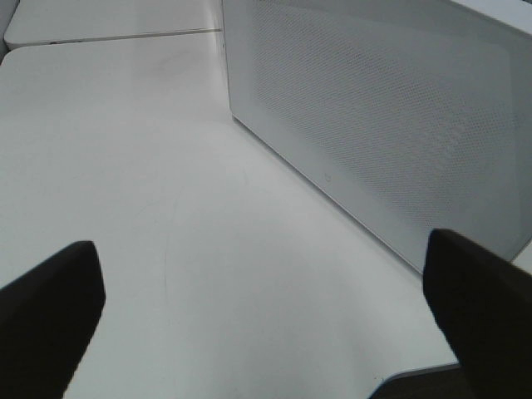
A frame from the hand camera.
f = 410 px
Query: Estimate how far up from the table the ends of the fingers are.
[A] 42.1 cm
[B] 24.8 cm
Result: B
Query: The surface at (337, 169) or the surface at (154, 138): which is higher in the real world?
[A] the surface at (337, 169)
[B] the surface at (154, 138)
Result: A
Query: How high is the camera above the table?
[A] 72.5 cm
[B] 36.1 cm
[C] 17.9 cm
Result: B
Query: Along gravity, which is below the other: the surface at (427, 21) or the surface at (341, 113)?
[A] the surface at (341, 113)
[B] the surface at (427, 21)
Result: A
